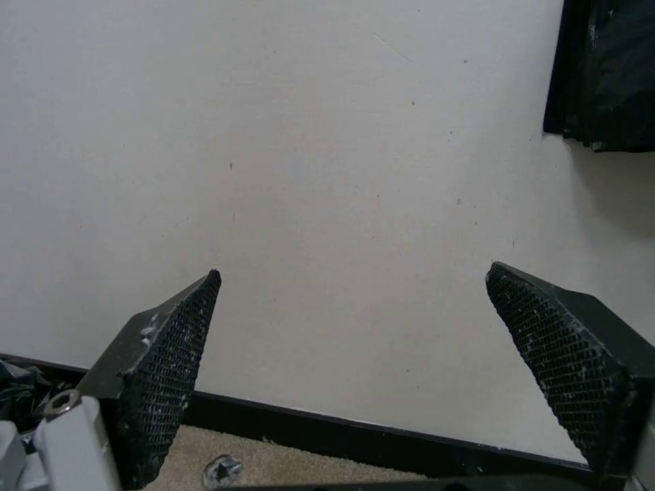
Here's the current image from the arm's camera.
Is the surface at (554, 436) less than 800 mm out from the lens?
Yep.
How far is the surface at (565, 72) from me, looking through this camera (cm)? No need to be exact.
40 cm.
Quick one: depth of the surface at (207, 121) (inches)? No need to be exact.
19 in.
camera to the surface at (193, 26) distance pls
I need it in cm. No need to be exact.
46 cm.
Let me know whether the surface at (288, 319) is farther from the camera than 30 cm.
Yep.
